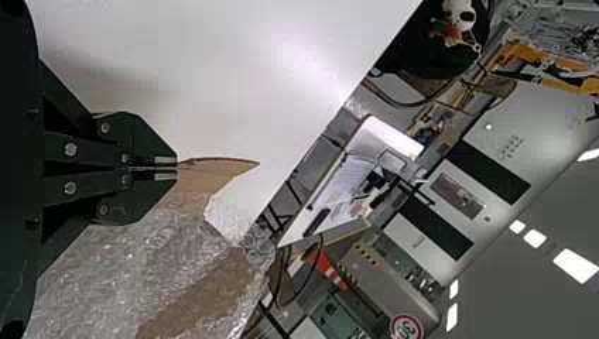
Quick one: depth of the surface at (479, 308)? Answer: Estimated at 17.1 ft.
Quick one: depth of the surface at (567, 291)? Answer: Estimated at 11.8 ft.
Quick one: depth of the surface at (334, 92)? Answer: Estimated at 1.6 ft.
Quick one: depth of the surface at (338, 175)? Answer: Estimated at 3.6 ft.
Quick one: depth of the surface at (418, 130)? Answer: Estimated at 15.1 ft.
Quick one: depth of the surface at (472, 58)? Answer: Estimated at 3.2 ft.
